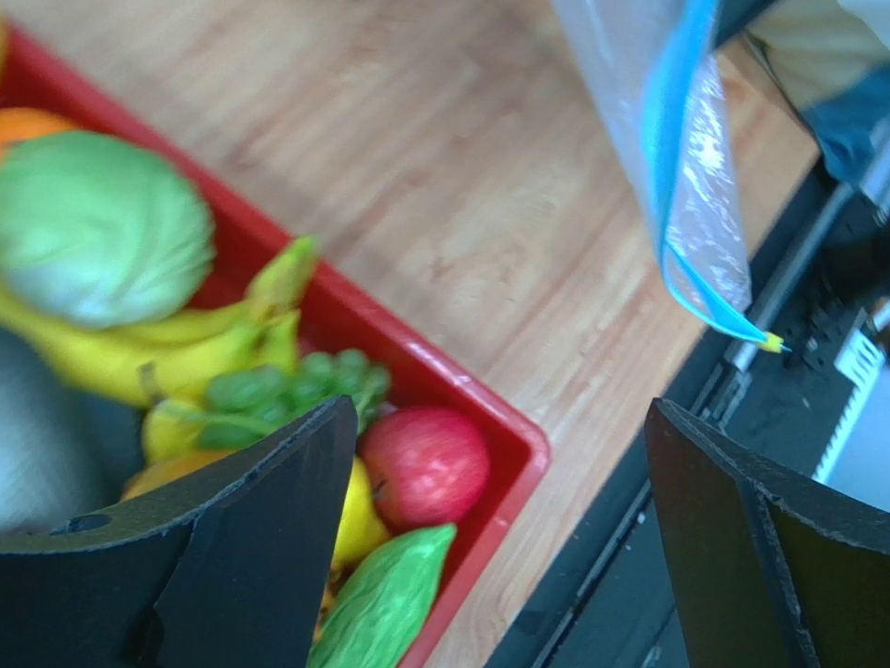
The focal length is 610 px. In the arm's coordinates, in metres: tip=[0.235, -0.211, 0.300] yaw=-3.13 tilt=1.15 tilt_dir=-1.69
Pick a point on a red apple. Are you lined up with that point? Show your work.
Red apple: pixel (422, 450)
Where the gripper would land if lowered vertically: (397, 461)
Error right in the picture ≈ 0.014 m
Error up in the picture ≈ 0.007 m
Picture right, in the arm's axes = (cos(yaw), sin(yaw)) = (cos(-3.13), sin(-3.13)) = (-1.000, -0.012)
Picture up, in the arm's axes = (-sin(yaw), cos(yaw)) = (0.012, -1.000)
Move = error right × picture right + error up × picture up = 0.014 × (-1.000, -0.012) + 0.007 × (0.012, -1.000) = (-0.014, -0.007) m
Goal = tip + move = (0.235, -0.211) + (-0.014, -0.007) = (0.221, -0.218) m
Length of the move = √((-0.014)² + (-0.007)²) = 0.016 m
Lined up (within 0.02 m)? 0.016 < 0.02, so yes
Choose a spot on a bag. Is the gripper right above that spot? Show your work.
Bag: pixel (641, 38)
Where the gripper would land if lowered vertically: (397, 461)
Error right in the picture ≈ 0.085 m
Error up in the picture ≈ 0.187 m
Picture right, in the arm's axes = (cos(yaw), sin(yaw)) = (cos(-3.13), sin(-3.13)) = (-1.000, -0.012)
Picture up, in the arm's axes = (-sin(yaw), cos(yaw)) = (0.012, -1.000)
Move = error right × picture right + error up × picture up = 0.085 × (-1.000, -0.012) + 0.187 × (0.012, -1.000) = (-0.083, -0.188) m
Goal = tip + move = (0.235, -0.211) + (-0.083, -0.188) = (0.152, -0.399) m
Length of the move = √((-0.083)² + (-0.188)²) = 0.206 m
Lined up (within 0.02 m)? 0.206 ≥ 0.02, so no
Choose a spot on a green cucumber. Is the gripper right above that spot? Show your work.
Green cucumber: pixel (372, 627)
Where the gripper would land if lowered vertically: (397, 461)
Error right in the picture ≈ -0.011 m
Error up in the picture ≈ -0.085 m
Picture right, in the arm's axes = (cos(yaw), sin(yaw)) = (cos(-3.13), sin(-3.13)) = (-1.000, -0.012)
Picture up, in the arm's axes = (-sin(yaw), cos(yaw)) = (0.012, -1.000)
Move = error right × picture right + error up × picture up = -0.011 × (-1.000, -0.012) + (-0.085) × (0.012, -1.000) = (0.010, 0.085) m
Goal = tip + move = (0.235, -0.211) + (0.010, 0.085) = (0.245, -0.126) m
Length of the move = √(0.010² + 0.085²) = 0.086 m
Lined up (within 0.02 m)? 0.086 ≥ 0.02, so no
